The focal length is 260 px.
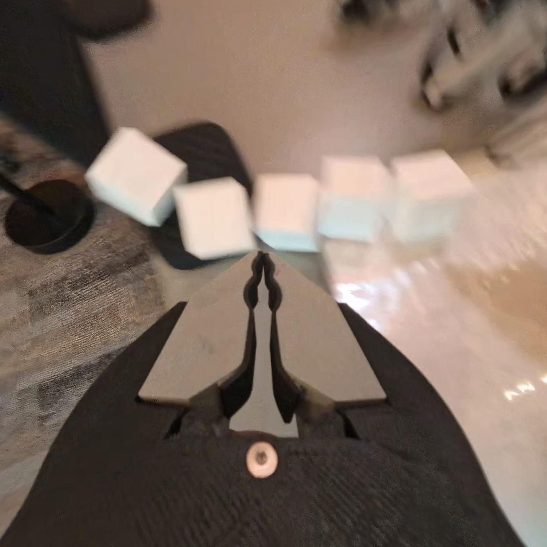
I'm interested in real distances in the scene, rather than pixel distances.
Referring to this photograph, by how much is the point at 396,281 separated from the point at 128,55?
0.50 meters

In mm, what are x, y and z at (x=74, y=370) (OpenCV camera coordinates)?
(-778, 381, 974)

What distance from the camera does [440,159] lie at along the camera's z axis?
0.24 metres

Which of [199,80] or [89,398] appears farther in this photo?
[199,80]

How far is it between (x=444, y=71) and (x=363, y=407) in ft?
1.33

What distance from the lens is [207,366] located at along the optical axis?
0.07 metres

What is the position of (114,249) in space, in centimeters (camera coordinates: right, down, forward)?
(-73.7, -10.9, 117.4)

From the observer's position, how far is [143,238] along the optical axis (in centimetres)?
119.3

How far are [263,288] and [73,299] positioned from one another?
1196 millimetres

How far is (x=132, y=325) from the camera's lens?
1.04m

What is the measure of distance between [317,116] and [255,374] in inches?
12.37

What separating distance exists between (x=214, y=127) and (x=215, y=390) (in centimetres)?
32.4

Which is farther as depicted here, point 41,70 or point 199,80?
point 199,80

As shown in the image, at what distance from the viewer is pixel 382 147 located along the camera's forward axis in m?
0.32

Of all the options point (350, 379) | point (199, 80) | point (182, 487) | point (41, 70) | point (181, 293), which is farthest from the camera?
point (199, 80)

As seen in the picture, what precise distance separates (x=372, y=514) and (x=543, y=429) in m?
0.24

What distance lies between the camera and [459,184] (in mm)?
220

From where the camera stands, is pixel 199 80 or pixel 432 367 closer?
pixel 432 367

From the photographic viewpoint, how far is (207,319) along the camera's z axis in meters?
0.09

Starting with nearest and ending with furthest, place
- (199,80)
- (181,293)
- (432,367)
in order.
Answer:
(432,367)
(181,293)
(199,80)

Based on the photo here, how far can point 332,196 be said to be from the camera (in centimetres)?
22.8

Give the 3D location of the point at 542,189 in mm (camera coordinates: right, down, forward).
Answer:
(280, -87, 284)

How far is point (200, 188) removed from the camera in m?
0.25
